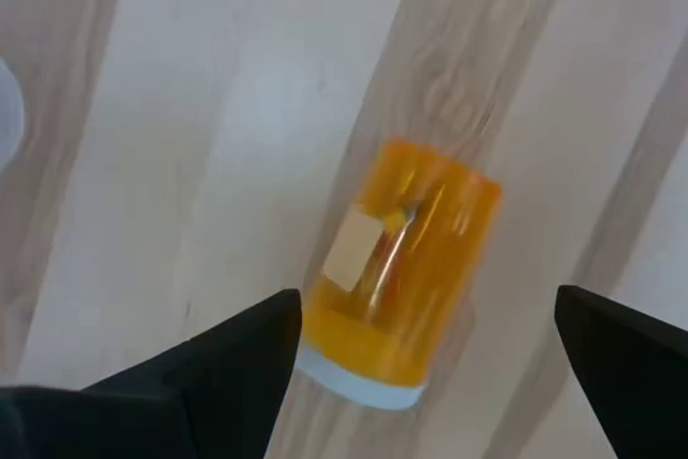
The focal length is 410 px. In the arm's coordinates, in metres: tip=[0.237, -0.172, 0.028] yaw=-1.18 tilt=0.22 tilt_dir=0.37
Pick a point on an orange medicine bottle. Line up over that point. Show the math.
Orange medicine bottle: at (404, 274)
Going straight down, the gripper lands at: (421, 289)
Gap right in the picture ≈ -0.006 m
Gap up in the picture ≈ 0.005 m
Picture right, in the arm's axes = (cos(yaw), sin(yaw)) = (cos(-1.18), sin(-1.18)) = (0.381, -0.925)
Picture up, in the arm's axes = (-sin(yaw), cos(yaw)) = (0.925, 0.381)
Move = gap right * picture right + gap up * picture up = -0.006 * (0.381, -0.925) + 0.005 * (0.925, 0.381) = (0.002, 0.007) m
Target = tip + move = (0.237, -0.172) + (0.002, 0.007) = (0.239, -0.165) m
Length of the move = sqrt(0.002^2 + 0.007^2) = 0.007 m
Lined up before the move (within 0.02 m)? 0.007 < 0.02, so yes
